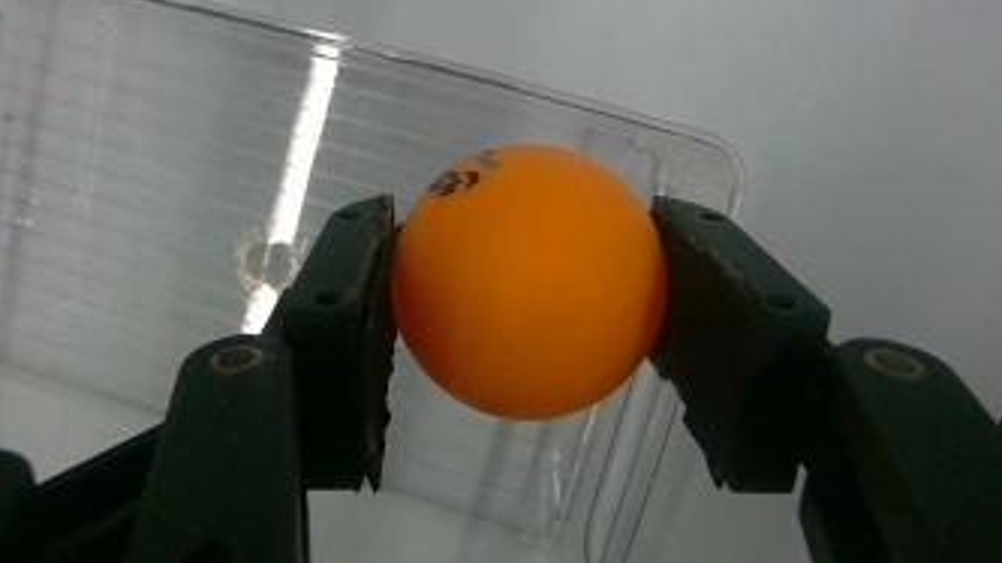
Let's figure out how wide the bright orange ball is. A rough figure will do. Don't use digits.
Three centimetres.
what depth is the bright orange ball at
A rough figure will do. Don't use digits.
Seven centimetres.
